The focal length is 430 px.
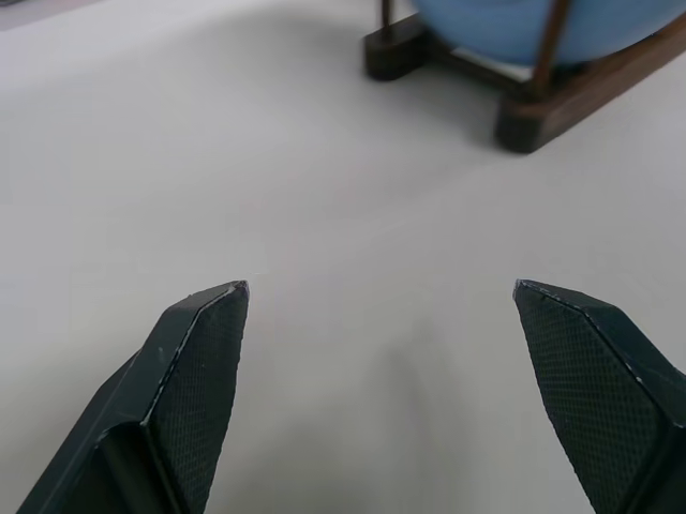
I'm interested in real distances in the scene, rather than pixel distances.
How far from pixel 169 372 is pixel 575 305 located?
0.071 metres

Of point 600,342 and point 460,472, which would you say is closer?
point 600,342

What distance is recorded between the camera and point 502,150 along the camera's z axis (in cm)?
21.4

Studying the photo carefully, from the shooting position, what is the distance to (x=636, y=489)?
62 mm

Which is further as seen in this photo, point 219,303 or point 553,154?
point 553,154

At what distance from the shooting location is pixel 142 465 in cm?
5.8

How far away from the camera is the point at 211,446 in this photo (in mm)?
75

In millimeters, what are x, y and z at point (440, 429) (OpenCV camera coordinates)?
(26, 46, 113)

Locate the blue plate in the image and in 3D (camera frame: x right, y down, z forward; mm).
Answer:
[515,26], at (76, -104, 187)

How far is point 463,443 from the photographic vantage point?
0.354 ft

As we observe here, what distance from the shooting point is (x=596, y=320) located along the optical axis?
7.3 centimetres

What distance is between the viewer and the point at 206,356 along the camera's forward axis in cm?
7.5

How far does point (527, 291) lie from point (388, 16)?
206 mm

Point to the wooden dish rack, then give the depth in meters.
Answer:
(536,102), 0.198 meters

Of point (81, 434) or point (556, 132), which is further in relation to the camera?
point (556, 132)

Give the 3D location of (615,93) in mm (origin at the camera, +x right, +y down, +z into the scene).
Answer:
(150, -91, 230)

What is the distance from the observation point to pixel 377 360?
130mm

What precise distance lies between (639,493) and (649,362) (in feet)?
0.063

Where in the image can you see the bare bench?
(269, 161)
